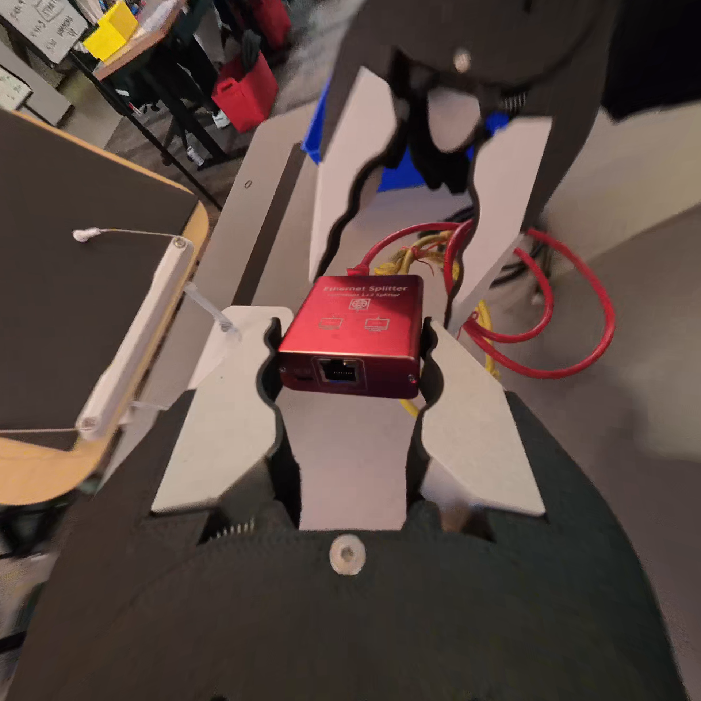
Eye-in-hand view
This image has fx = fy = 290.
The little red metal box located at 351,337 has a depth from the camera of 115 mm.
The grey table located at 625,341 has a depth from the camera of 268 mm.
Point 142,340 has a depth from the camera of 280 mm.
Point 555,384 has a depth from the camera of 278 mm.
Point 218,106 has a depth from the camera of 2361 mm.
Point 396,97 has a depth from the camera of 132 mm.
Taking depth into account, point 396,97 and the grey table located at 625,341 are 287 mm apart.
